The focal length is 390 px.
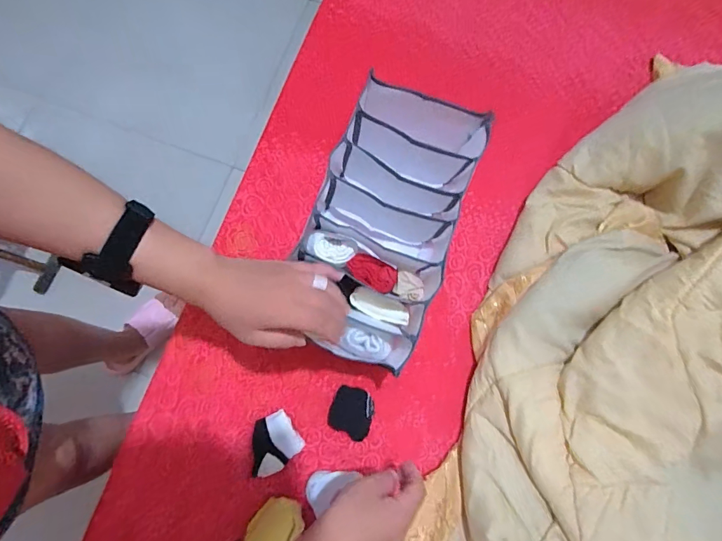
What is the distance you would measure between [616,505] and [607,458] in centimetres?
5.3

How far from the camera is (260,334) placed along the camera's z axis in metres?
0.362

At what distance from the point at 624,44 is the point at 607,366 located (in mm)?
590

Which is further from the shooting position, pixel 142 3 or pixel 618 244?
pixel 142 3

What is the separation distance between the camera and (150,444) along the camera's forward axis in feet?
1.703

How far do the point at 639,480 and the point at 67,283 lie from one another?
1293 millimetres

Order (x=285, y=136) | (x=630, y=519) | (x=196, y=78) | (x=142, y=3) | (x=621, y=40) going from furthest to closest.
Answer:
(x=196, y=78)
(x=142, y=3)
(x=621, y=40)
(x=285, y=136)
(x=630, y=519)

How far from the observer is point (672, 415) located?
1.597ft

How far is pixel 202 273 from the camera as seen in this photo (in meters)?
0.356

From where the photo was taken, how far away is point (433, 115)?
52.8 centimetres

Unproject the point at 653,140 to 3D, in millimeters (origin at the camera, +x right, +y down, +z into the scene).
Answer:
(389, -174, 517)

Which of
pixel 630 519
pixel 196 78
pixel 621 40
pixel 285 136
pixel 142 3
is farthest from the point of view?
pixel 196 78

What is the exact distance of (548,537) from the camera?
0.488 m

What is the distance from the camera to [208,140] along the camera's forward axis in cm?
175.2

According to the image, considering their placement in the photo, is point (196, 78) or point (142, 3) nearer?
point (142, 3)

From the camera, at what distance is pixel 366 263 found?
534 mm

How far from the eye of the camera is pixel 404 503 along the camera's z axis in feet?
1.262

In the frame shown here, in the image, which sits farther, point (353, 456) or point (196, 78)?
point (196, 78)

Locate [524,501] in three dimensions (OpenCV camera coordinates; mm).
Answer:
(209, 296, 495)

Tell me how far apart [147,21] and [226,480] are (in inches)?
65.60

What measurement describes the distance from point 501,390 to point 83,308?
3.515ft

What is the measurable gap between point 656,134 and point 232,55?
1515mm

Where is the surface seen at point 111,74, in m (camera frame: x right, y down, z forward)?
(-1.023, -0.804, 1.589)
